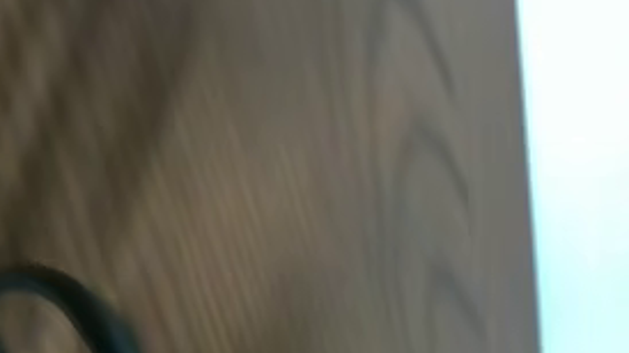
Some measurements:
Question: What's the camera's distance to the point at x=79, y=239? Use a full sentence.
Answer: The point at x=79, y=239 appears at a camera distance of 30 centimeters.

Question: Would you say the point at x=593, y=241 or the point at x=154, y=342 is farther from the camera? Use a full sentence.
Answer: Seen from the camera, of the point at x=593, y=241 and the point at x=154, y=342 the further one is the point at x=593, y=241.

Question: What's the distance from my viewpoint to the point at x=290, y=230? Use a full sentence.
Answer: The depth of the point at x=290, y=230 is 39 centimeters.

Question: The point at x=115, y=296 is how far from the camera? Use a full sentence.
Answer: The z-distance from the camera to the point at x=115, y=296 is 32 centimeters.

Question: Which lies at the greater depth: the point at x=164, y=271 or the point at x=467, y=81? Use a full sentence.
Answer: Out of the point at x=164, y=271 and the point at x=467, y=81, the one further from the camera is the point at x=467, y=81.

